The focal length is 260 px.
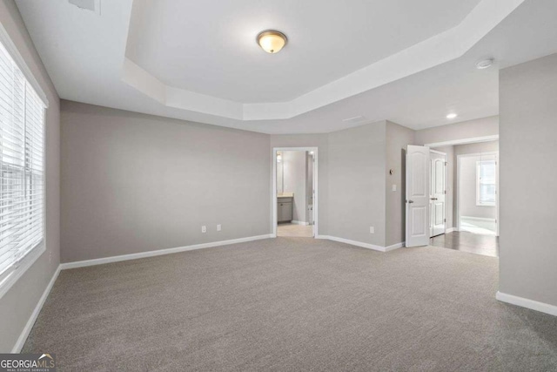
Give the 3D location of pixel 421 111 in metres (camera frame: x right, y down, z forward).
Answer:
(2.40, -1.24, 4.37)

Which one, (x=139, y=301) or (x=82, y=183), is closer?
(x=139, y=301)

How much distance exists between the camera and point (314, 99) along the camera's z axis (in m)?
4.04

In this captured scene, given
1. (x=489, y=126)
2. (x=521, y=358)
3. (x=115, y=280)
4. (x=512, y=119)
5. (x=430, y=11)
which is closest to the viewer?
(x=521, y=358)

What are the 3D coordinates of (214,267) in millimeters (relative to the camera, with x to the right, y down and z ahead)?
(-957, 1211, 3902)

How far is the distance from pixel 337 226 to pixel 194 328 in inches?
158

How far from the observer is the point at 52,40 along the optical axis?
2.26 metres

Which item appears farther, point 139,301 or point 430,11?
point 139,301

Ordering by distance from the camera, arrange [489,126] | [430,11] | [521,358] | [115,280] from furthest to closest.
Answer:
1. [489,126]
2. [115,280]
3. [430,11]
4. [521,358]

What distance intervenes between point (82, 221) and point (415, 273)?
4.90 m

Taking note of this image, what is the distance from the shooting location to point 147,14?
2268mm

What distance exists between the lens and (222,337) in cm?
211

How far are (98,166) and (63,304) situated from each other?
2108 millimetres

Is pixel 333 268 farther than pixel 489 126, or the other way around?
pixel 489 126

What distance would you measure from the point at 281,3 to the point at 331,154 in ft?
12.9

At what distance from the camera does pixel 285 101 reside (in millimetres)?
4551

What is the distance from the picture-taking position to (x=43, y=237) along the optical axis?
9.09ft

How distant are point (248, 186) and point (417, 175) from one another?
3.52 meters

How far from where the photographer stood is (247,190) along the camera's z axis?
18.8 ft

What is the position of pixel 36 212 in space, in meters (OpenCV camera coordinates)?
(-2.42, 0.26, 2.61)

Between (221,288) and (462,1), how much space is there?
3.60m

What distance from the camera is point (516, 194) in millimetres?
2637

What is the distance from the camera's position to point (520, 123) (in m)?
2.62
